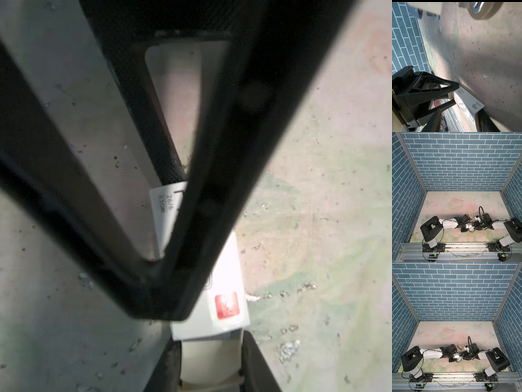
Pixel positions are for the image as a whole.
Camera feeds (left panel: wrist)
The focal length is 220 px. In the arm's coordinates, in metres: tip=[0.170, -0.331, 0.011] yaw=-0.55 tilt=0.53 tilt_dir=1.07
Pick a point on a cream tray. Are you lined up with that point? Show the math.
Cream tray: pixel (206, 366)
Going straight down, the gripper lands at: (207, 341)
Gap right in the image ≈ 0.001 m
Gap up in the image ≈ -0.003 m
Image right, in the arm's axes = (cos(yaw), sin(yaw)) = (cos(-0.55), sin(-0.55)) = (0.853, -0.523)
Image up, in the arm's axes = (-sin(yaw), cos(yaw)) = (0.523, 0.853)
Move = gap right × image right + gap up × image up = 0.001 × (0.853, -0.523) + (-0.003) × (0.523, 0.853) = (-0.001, -0.003) m
Goal = tip + move = (0.170, -0.331) + (-0.001, -0.003) = (0.169, -0.334) m
Distance to move = √((-0.001)² + (-0.003)²) = 0.003 m
Lined up (within 0.02 m)? 0.003 < 0.02, so yes
